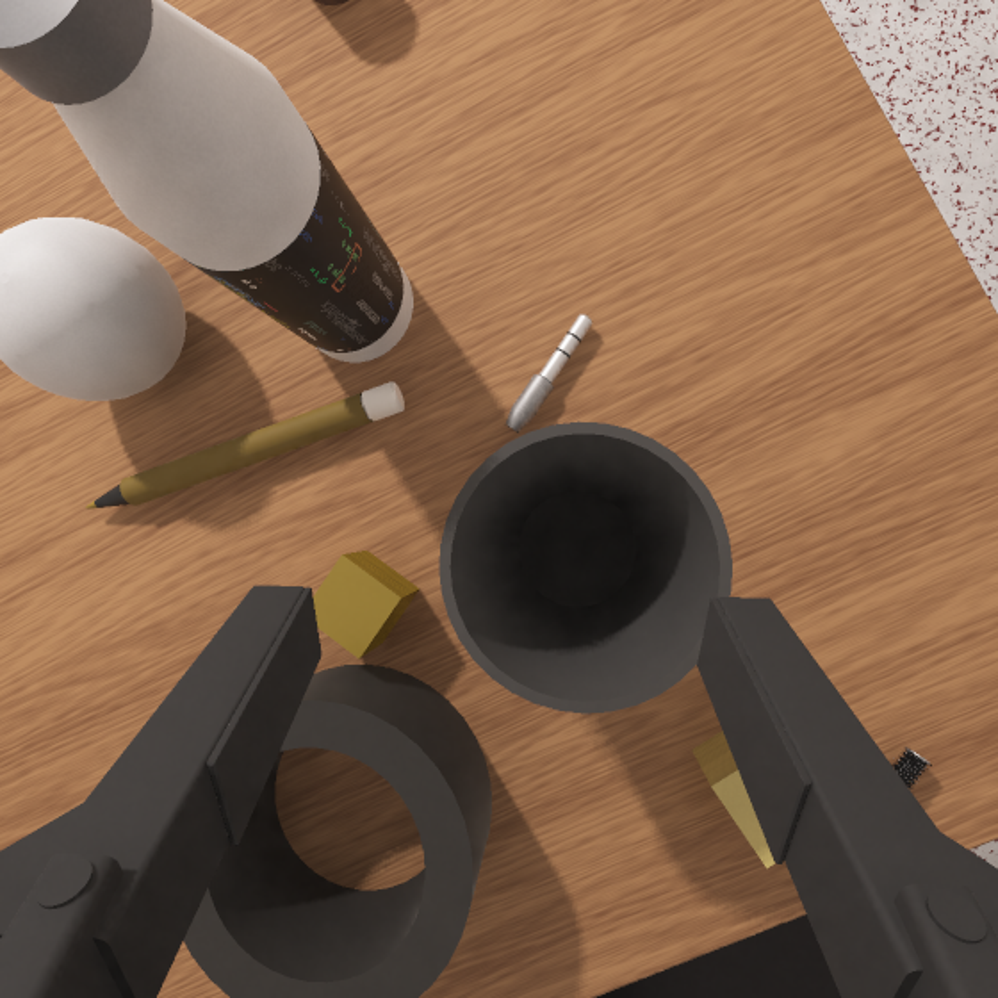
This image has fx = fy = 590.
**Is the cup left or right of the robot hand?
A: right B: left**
A

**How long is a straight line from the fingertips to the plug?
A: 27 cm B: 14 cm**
B

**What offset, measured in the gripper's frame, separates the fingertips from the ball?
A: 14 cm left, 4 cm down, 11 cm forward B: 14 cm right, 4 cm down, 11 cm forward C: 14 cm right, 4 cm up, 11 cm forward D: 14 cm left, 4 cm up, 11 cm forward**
D

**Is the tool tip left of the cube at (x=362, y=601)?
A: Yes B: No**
B

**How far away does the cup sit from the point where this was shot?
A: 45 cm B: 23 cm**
B

